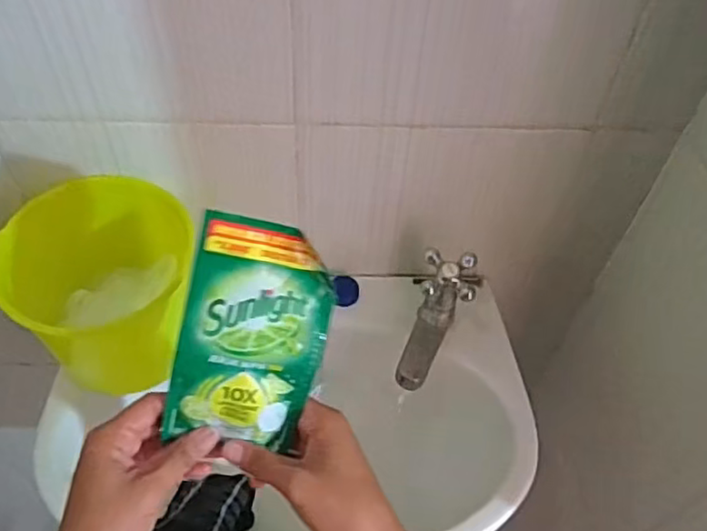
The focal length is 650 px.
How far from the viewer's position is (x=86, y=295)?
60.9 centimetres

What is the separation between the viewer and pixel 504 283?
695mm

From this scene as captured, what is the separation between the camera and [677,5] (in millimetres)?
459

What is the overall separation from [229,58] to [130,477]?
0.982 feet

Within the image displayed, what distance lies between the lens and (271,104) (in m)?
0.51

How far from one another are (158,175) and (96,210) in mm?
70

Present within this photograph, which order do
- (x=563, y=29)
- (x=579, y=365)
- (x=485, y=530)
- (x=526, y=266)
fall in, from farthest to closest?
(x=579, y=365)
(x=526, y=266)
(x=485, y=530)
(x=563, y=29)

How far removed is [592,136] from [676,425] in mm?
257

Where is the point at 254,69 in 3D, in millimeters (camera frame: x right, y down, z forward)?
(-74, -148, 488)

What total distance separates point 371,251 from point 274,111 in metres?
0.19

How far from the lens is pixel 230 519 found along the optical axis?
569 mm

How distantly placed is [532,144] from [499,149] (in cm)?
2.7

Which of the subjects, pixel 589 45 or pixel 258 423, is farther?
pixel 589 45

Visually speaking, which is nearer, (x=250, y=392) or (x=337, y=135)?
(x=250, y=392)

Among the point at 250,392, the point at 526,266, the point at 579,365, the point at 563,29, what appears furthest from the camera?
the point at 579,365

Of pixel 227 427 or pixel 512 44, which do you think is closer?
pixel 227 427

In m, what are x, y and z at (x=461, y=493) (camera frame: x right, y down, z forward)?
(0.096, 0.202, 0.575)

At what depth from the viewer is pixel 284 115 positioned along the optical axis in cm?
52.0

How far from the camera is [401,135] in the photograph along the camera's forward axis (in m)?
0.54

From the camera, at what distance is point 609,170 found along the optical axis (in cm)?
57.6

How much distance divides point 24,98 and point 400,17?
0.30 meters

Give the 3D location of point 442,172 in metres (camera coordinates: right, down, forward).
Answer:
(0.079, -0.083, 0.575)

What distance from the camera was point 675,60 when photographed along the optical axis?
48.8cm
